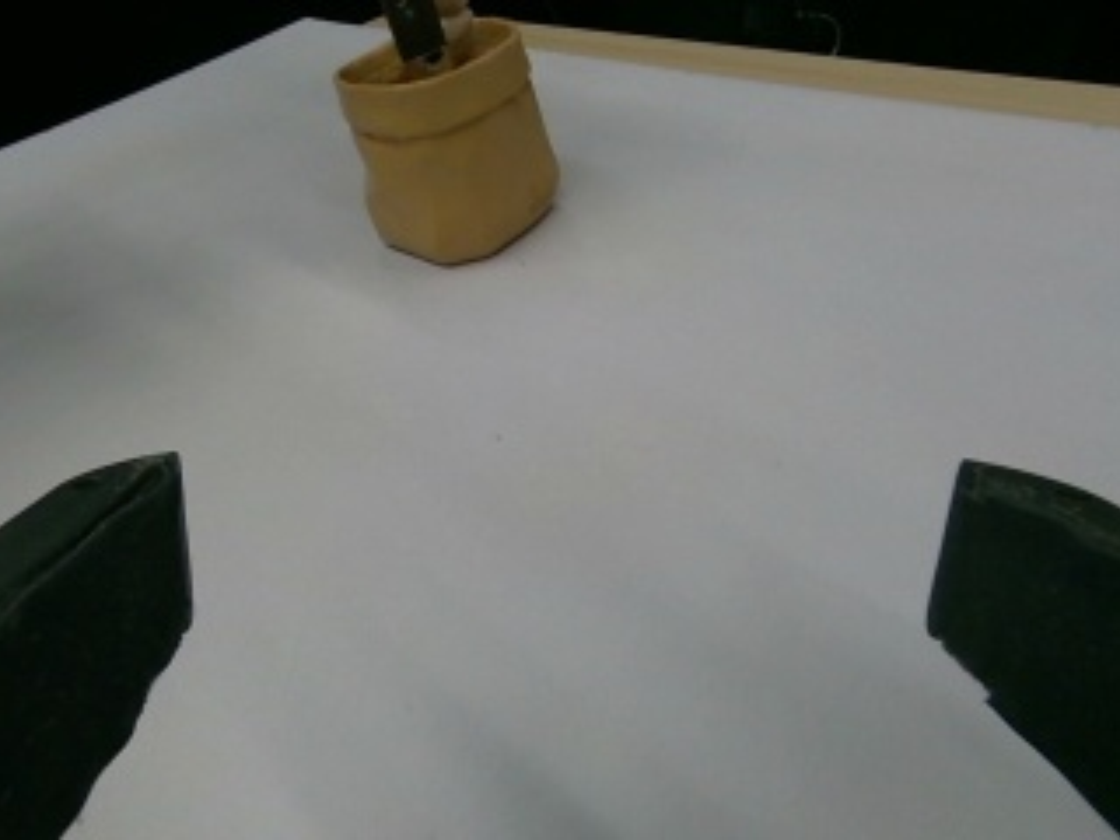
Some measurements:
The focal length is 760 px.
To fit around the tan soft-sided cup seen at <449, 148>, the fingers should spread 0.07 meters.
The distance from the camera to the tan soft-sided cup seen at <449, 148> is 0.29 meters.
